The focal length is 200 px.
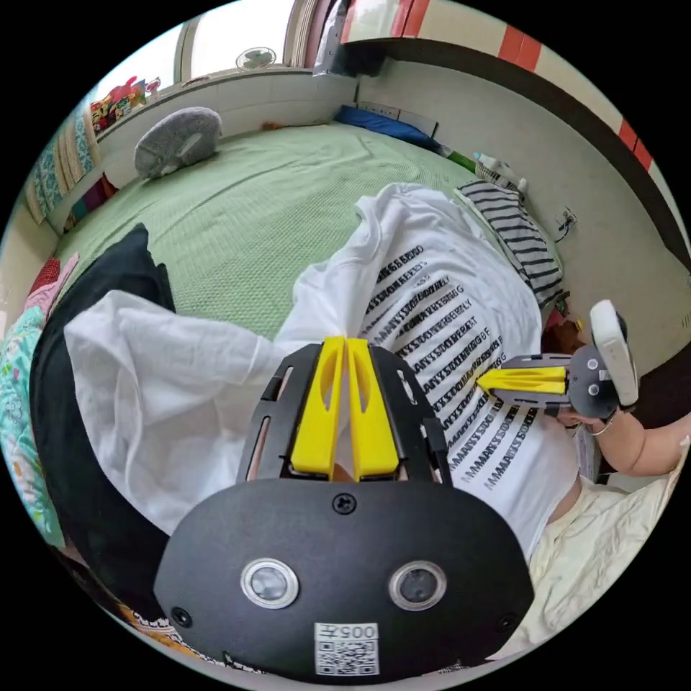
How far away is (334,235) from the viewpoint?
1.187 ft

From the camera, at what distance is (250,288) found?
29.3 centimetres

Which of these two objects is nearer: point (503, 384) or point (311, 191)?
point (503, 384)

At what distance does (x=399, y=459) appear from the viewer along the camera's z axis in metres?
0.07

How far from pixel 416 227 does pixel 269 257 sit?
31.7 cm

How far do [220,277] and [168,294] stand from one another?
101 mm

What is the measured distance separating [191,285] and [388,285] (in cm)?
33.7

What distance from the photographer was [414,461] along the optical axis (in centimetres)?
6.3

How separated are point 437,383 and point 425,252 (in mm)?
266

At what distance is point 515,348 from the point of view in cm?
32.0

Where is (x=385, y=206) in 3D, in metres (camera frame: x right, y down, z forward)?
(0.086, -0.326, 0.391)

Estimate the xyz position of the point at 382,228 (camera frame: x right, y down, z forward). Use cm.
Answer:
(7.0, -24.4, 36.1)

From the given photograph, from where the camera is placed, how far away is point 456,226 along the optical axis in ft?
1.34

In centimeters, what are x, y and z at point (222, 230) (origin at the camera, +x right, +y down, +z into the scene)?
(-26.4, -25.1, 33.4)

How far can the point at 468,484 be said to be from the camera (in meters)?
0.21

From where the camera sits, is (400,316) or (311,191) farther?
(311,191)

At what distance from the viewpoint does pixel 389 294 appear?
1.024 feet

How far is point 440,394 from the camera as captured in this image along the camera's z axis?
0.855 feet

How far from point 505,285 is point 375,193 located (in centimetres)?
41.1

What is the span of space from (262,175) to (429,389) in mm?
729

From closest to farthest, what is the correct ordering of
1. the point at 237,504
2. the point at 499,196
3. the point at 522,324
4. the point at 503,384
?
1. the point at 237,504
2. the point at 503,384
3. the point at 522,324
4. the point at 499,196

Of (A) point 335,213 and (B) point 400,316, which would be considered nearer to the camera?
(B) point 400,316

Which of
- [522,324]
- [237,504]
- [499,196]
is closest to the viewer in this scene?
[237,504]
